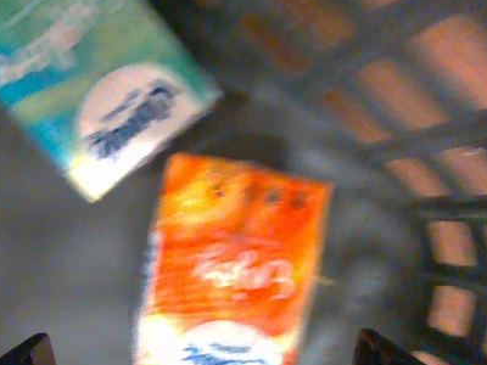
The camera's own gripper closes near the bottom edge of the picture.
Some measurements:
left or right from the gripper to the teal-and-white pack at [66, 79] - left
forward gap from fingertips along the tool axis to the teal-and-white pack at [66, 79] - 4.6 cm
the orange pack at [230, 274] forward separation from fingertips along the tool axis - 3.4 cm
